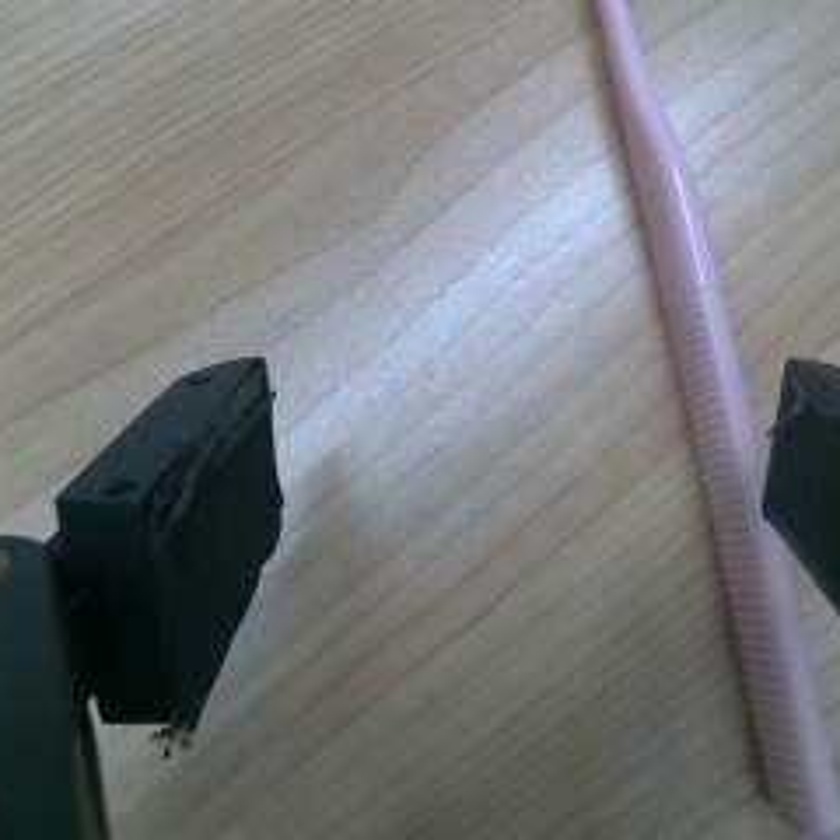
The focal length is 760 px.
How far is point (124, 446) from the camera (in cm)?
7.8
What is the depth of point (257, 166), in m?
0.143
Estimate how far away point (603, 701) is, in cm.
13.0
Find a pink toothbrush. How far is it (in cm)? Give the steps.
Pixel: (719, 414)
Endpoints: (690, 422), (752, 408)
Size in pixels = √((752 − 690)² + (422 − 408)²) = 64 px
Physical size ≈ 1.1 cm
Distance = focal length × physical size ÷ size in pixels = 760 × 1.1 ÷ 64 = 13.1 cm
